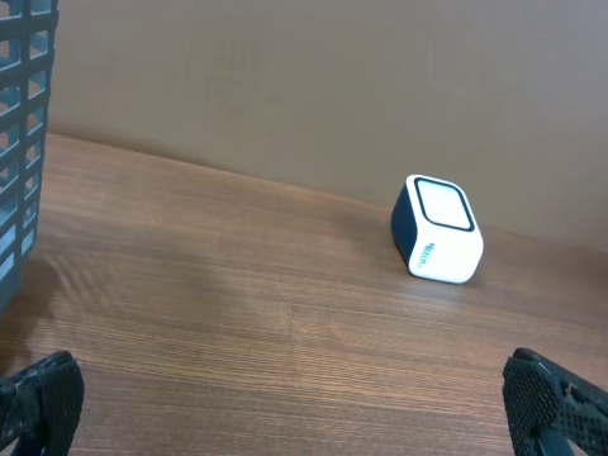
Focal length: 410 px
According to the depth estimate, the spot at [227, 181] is 59.2 cm from the camera.
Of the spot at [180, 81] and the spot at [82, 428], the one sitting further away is the spot at [180, 81].
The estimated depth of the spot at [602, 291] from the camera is 61.0 cm.
